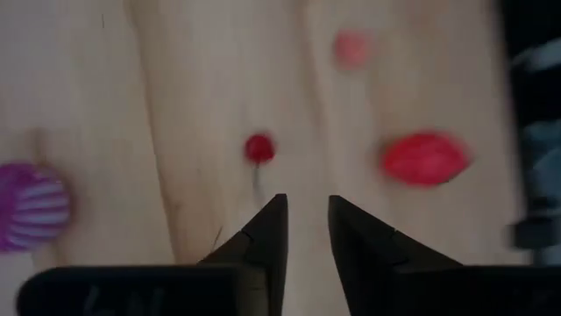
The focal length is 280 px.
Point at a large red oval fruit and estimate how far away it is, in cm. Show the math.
Location: (425, 159)
Endpoints: (387, 172), (462, 147)
Span in pixels = √((462 − 387)² + (172 − 147)²) = 79 px
Real span ≈ 6.1 cm
Depth = focal length × real span ÷ span in pixels = 280 × 6.1 ÷ 79 = 21.6 cm
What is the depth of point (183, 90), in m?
0.221
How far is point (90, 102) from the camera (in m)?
0.207
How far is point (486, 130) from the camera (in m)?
0.281
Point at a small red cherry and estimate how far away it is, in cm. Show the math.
Location: (259, 146)
Endpoints: (244, 148), (274, 148)
Span in pixels = 274 − 244 = 30 px
Real span ≈ 2.3 cm
Depth = focal length × real span ÷ span in pixels = 280 × 2.3 ÷ 30 = 21.5 cm
